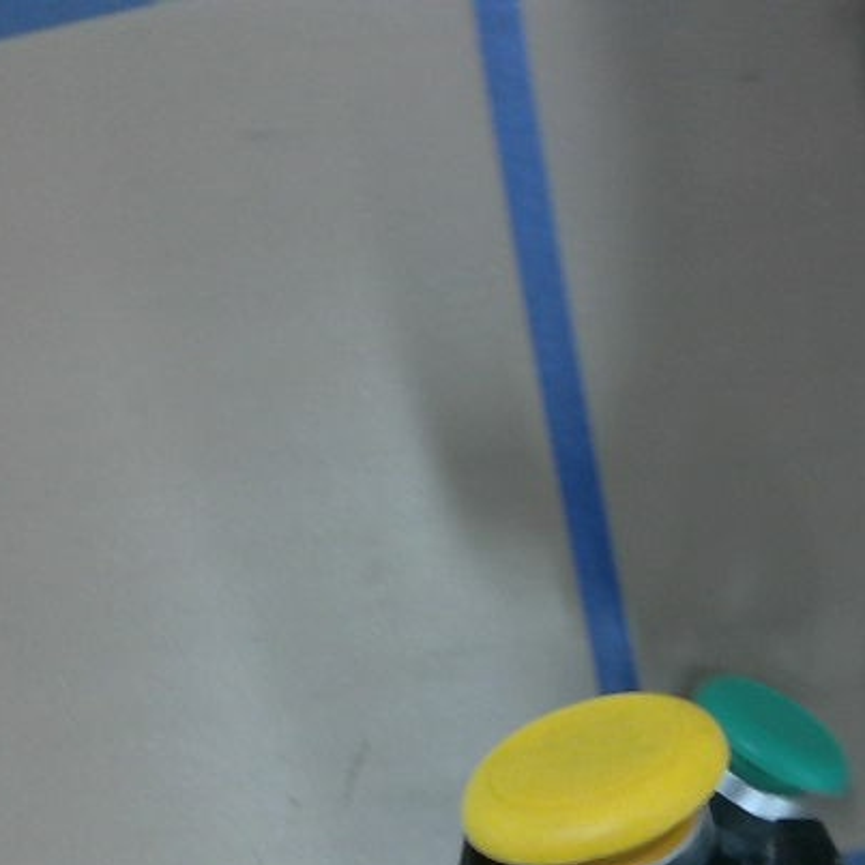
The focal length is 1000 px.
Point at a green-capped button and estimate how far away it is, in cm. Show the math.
Location: (786, 752)
Edge pixels: (695, 697), (846, 787)
Apparent span = √((846 - 695)² + (787 - 697)²) = 176 px
Real span ≈ 3.8 cm
Depth = focal length · real span / apparent span = 1000 · 3.8 / 176 = 21.6 cm
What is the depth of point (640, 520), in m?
0.239
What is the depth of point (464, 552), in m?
0.241
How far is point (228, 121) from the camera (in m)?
0.222
